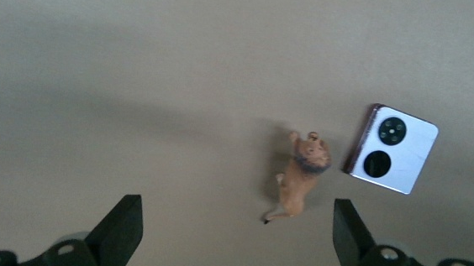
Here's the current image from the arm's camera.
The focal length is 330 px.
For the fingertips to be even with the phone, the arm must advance 0.19 meters.
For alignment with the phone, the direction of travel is right.
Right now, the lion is 0.15 meters from the gripper tips.
